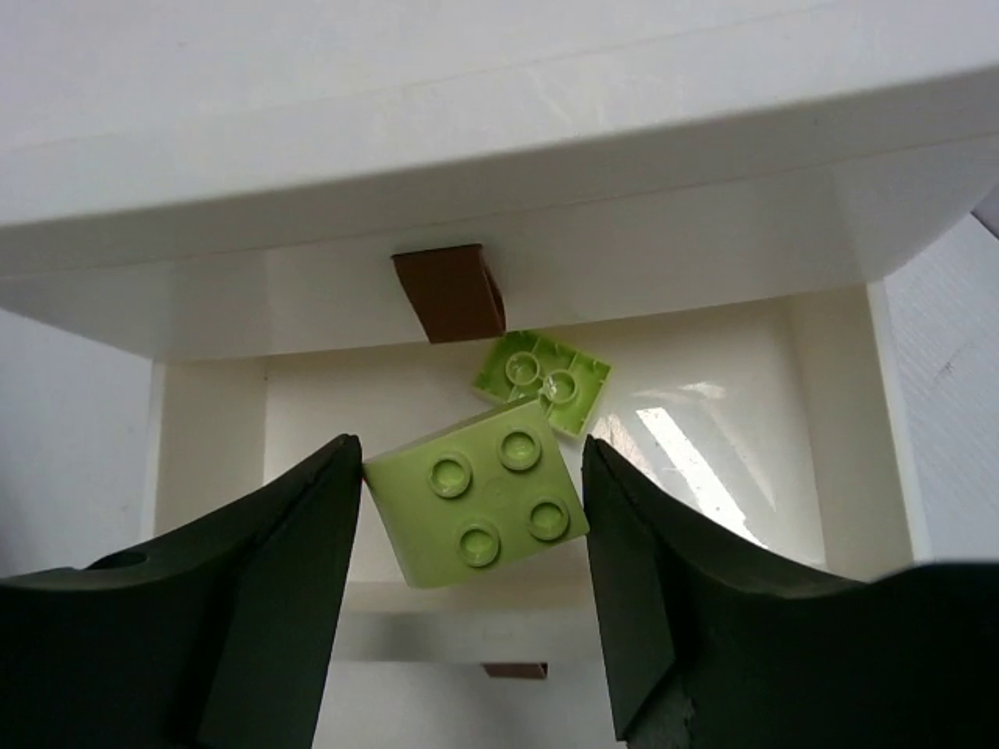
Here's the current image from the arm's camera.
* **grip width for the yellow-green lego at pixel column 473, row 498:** 4.2 cm.
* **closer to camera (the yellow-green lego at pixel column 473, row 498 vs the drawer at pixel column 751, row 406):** The yellow-green lego.
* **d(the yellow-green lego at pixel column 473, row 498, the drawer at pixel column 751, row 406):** 17.0 cm.
